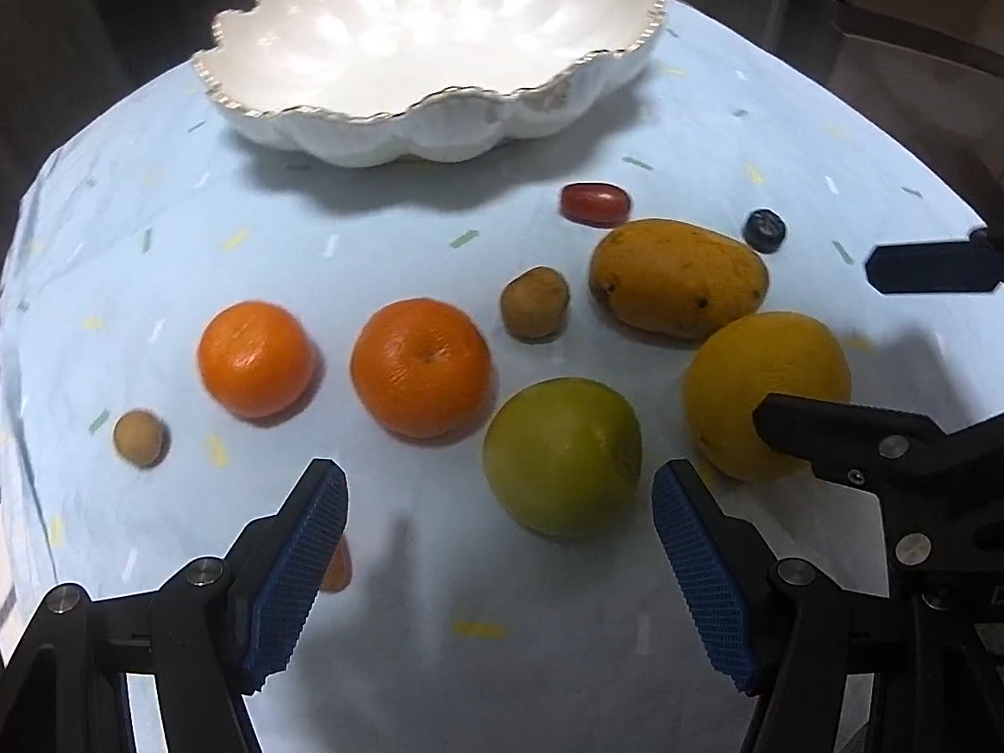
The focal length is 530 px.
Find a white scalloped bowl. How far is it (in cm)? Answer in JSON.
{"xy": [418, 122], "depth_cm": 20.1}
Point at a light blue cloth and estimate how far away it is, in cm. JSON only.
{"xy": [470, 641], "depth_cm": 14.5}
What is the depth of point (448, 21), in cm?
35.0
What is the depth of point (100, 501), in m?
0.168
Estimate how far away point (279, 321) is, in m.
0.183
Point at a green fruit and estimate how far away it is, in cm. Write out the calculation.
Position in the image: (561, 454)
Opposite edges: (481, 458), (642, 458)
Size in the image = 642 - 481 = 161 px
Real size ≈ 4.6 cm
Distance = focal length × real size / size in the image = 530 × 4.6 / 161 = 15.1 cm
